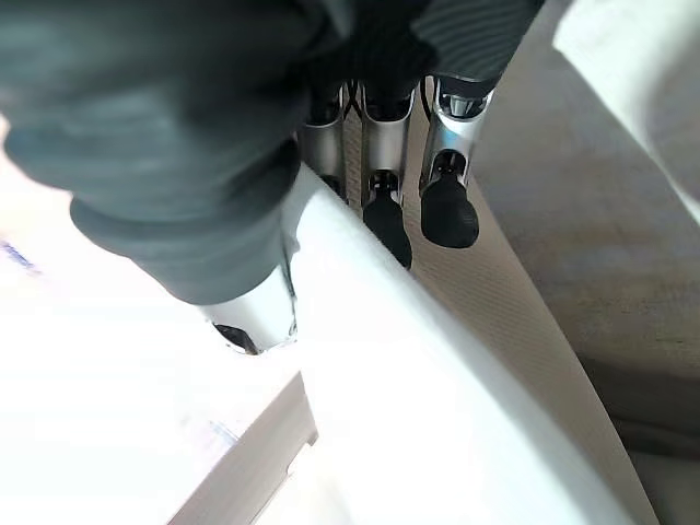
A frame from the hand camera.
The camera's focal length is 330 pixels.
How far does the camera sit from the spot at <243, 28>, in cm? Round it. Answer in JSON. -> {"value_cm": 5}
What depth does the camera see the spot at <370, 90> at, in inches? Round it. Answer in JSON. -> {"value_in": 4}
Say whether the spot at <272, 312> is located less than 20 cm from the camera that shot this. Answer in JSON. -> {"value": true}
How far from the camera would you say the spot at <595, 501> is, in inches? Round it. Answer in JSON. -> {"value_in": 3}
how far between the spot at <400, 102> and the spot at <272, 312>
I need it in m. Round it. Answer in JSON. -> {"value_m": 0.08}
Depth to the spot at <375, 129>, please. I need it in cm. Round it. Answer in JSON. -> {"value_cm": 12}
